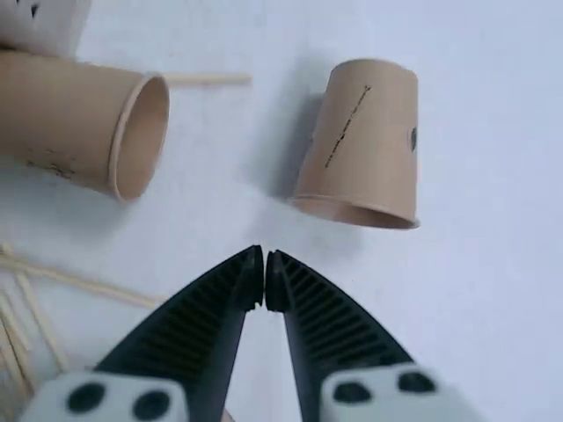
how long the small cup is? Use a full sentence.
The actual length of the small cup is close to 95 millimetres.

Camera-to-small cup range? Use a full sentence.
In this image, the depth of the small cup is roughly 201 millimetres.

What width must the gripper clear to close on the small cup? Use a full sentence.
To fit around the small cup, the fingers should spread 57 millimetres.

